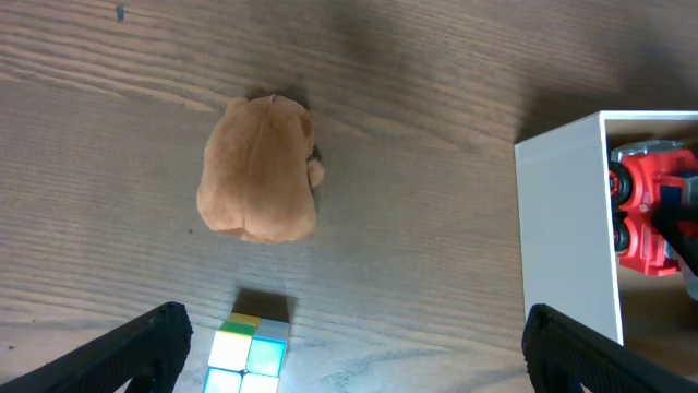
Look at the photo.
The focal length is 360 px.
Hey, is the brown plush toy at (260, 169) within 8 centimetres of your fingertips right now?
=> no
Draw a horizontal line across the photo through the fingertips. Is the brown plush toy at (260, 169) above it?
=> Yes.
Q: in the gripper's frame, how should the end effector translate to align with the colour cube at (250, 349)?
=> 7.2 centimetres left and 13.7 centimetres down to line up with the colour cube at (250, 349).
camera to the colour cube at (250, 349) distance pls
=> It's 25.2 centimetres away.
